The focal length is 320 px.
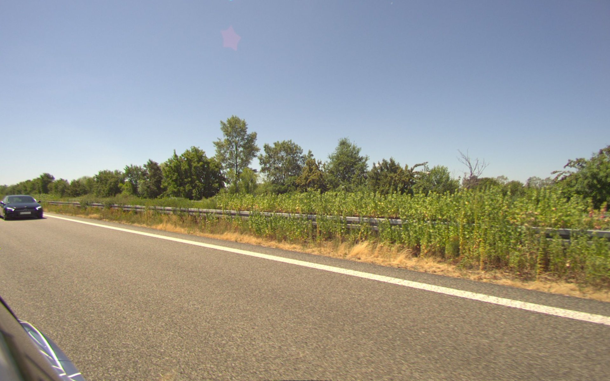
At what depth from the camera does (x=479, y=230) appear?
21.4 feet

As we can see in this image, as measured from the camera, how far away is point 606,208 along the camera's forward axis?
5.43m

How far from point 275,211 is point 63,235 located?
7.90 meters

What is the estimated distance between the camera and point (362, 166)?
3604cm

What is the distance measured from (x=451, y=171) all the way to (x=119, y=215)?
95.1ft

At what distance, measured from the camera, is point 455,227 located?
682 centimetres

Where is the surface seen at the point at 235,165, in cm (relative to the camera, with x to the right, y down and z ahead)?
(-1194, -423, 5854)

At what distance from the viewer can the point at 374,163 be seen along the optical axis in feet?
108

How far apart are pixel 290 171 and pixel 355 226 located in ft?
115

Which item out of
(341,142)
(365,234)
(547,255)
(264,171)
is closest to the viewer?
(547,255)

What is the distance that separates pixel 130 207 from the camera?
18638mm

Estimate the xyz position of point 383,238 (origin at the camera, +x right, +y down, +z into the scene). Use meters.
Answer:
(2.02, 1.15, 7.65)

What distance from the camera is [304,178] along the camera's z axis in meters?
38.6

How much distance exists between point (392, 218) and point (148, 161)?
69019 millimetres

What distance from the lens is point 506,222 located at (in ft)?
20.1

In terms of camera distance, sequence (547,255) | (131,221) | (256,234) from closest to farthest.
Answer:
(547,255) < (256,234) < (131,221)

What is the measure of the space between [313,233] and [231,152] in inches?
1957

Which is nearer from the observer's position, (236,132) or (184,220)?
(184,220)

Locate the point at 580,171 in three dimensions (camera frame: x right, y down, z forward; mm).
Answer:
(20018, -1208, 22659)

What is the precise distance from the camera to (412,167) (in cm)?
3167

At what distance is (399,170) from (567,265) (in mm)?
28495

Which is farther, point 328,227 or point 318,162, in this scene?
point 318,162

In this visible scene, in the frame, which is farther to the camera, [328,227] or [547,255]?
[328,227]
